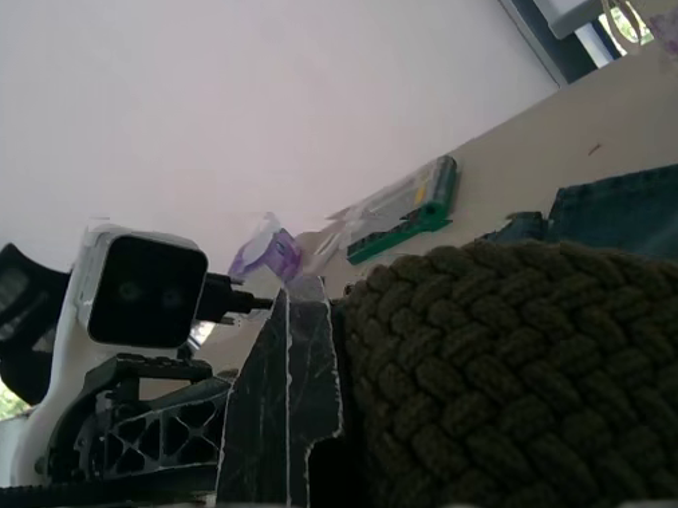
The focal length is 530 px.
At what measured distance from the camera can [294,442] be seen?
6.4 centimetres

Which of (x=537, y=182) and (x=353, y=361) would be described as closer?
(x=353, y=361)

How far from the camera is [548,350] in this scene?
69mm

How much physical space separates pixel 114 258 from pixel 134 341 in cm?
3.3

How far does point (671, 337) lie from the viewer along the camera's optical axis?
70 mm

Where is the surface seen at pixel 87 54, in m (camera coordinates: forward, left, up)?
(1.037, 0.523, 0.415)

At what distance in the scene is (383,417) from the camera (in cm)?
6.8

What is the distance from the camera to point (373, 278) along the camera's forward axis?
8.4cm

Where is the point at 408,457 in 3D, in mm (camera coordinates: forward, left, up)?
(66, -8, -25)

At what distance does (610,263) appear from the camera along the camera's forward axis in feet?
0.245

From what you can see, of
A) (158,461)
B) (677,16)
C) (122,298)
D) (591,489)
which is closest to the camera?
(591,489)

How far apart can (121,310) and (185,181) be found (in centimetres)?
104.2

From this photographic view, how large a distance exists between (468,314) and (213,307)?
0.175 metres

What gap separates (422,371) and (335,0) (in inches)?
34.31

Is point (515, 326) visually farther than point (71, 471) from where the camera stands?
No

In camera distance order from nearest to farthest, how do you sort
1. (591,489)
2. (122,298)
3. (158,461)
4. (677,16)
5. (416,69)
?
(591,489) → (158,461) → (122,298) → (677,16) → (416,69)

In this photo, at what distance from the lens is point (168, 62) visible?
0.994 meters

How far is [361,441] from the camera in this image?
0.226ft

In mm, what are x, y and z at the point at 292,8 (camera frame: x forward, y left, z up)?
(858, 78, 411)

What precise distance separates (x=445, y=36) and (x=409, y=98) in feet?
0.380

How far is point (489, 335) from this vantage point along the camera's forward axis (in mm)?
70

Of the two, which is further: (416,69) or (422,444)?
(416,69)

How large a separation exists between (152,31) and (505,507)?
107.3cm
